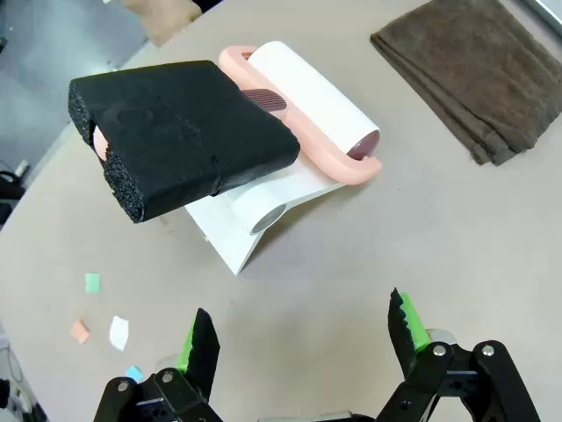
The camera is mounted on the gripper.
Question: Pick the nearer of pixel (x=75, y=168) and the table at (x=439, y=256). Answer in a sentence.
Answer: The table at (x=439, y=256) is the nearer one.

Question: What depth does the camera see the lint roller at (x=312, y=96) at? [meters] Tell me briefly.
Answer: Somewhere near 0.187 meters.

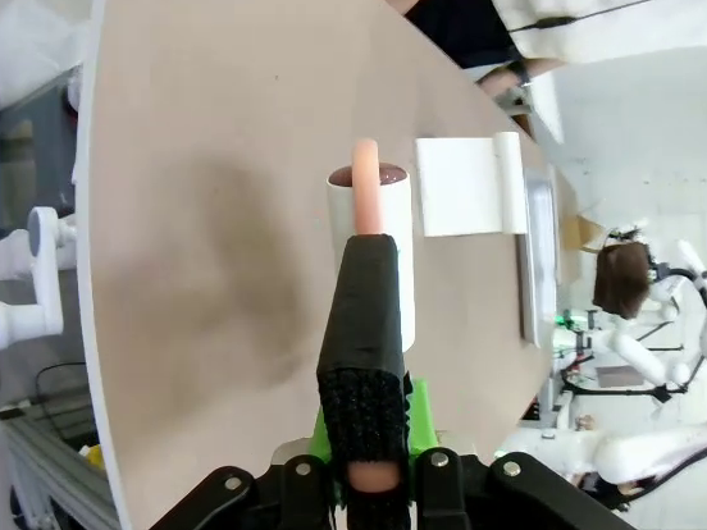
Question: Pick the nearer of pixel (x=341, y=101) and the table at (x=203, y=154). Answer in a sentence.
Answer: The table at (x=203, y=154) is the nearer one.

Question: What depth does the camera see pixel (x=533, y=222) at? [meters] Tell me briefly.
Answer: Somewhere near 1.002 meters.

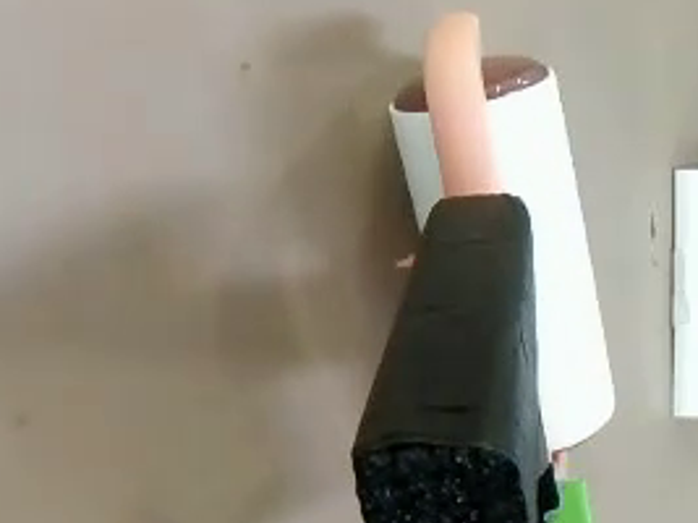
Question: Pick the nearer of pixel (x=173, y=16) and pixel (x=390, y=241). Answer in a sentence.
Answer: Pixel (x=173, y=16) is the nearer one.

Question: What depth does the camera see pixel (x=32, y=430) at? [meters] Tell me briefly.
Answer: Somewhere near 0.189 meters.

